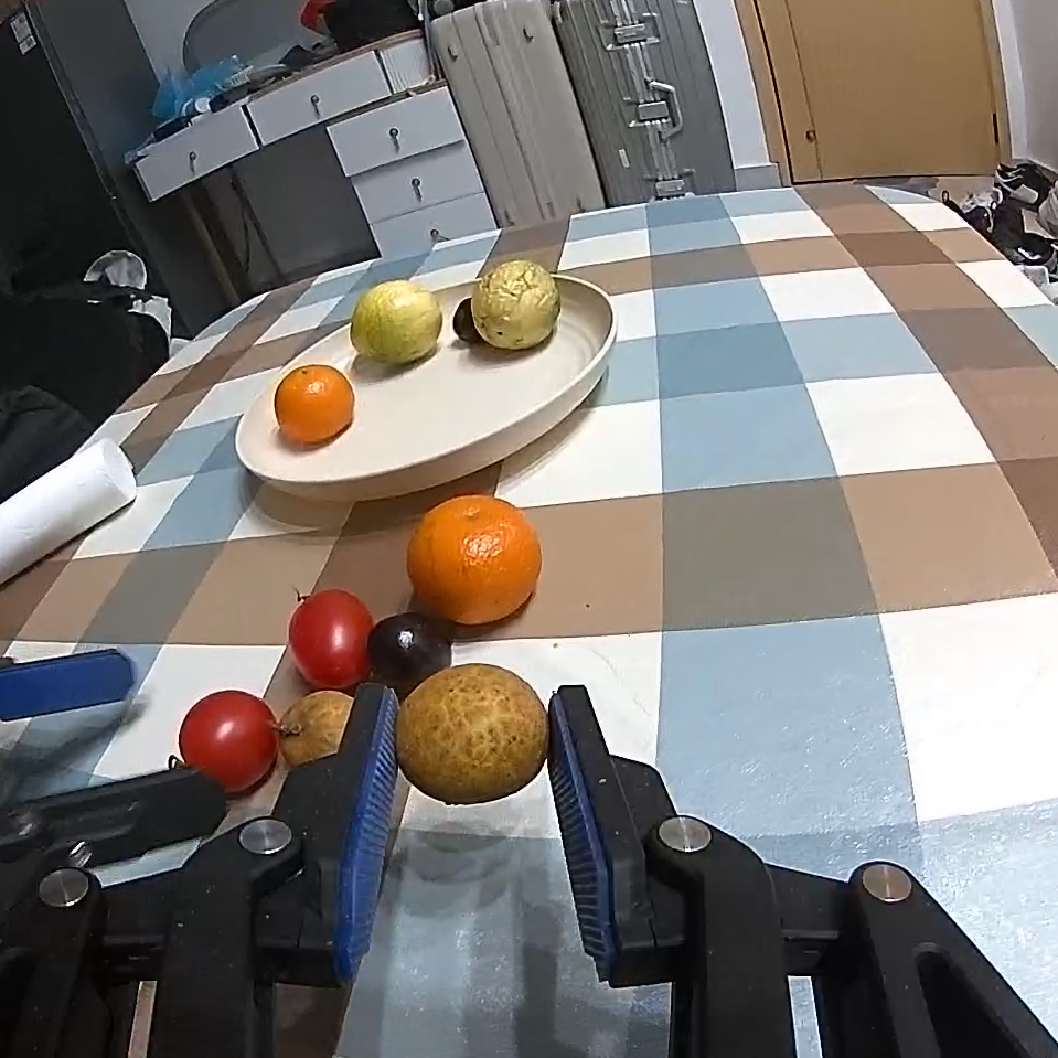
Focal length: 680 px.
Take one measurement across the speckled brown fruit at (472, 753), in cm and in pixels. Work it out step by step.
Actual size: about 2.6 cm
Edges: (472, 663), (472, 804)
Apparent size = 804 - 663 = 141 px
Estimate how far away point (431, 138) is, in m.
1.53
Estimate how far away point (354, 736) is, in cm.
10.4
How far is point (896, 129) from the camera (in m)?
1.60
